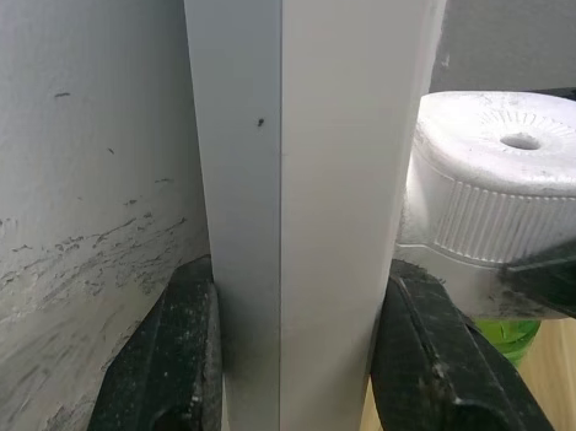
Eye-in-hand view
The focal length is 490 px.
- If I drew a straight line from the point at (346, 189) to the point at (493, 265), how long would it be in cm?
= 5.5
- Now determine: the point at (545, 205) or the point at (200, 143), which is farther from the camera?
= point at (545, 205)
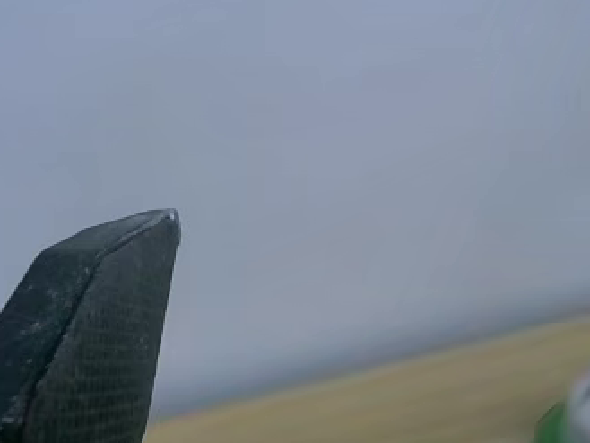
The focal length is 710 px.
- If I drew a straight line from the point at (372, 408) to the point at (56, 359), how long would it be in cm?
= 25.4
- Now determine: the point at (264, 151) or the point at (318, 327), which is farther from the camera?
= point at (318, 327)
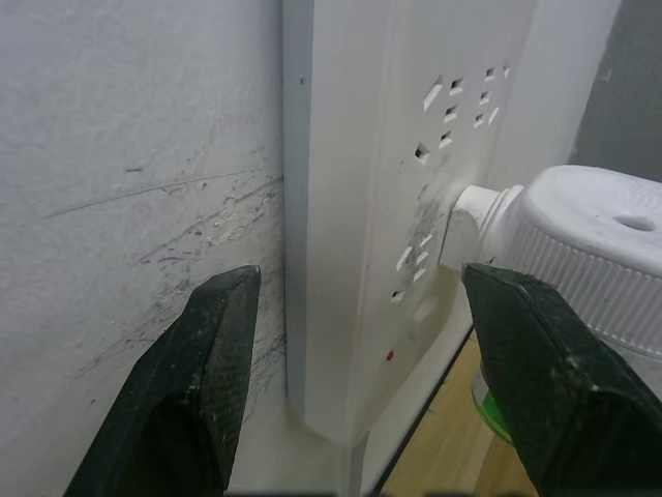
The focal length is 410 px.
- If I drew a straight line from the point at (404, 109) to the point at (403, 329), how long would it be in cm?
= 7.8
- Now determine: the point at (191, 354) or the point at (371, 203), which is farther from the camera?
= point at (371, 203)
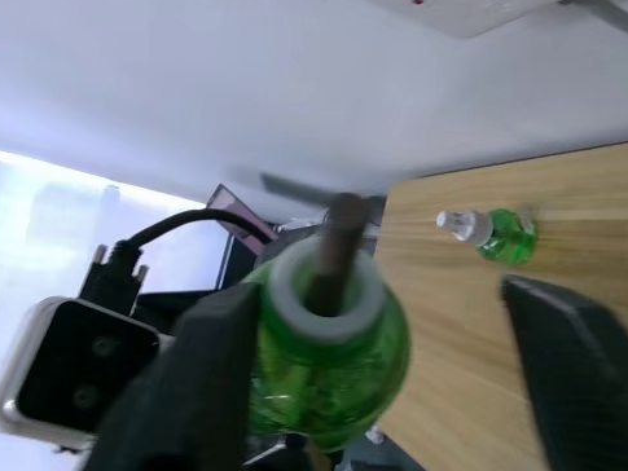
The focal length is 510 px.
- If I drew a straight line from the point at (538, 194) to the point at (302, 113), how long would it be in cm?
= 25.4
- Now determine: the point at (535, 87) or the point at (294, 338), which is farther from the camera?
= point at (535, 87)
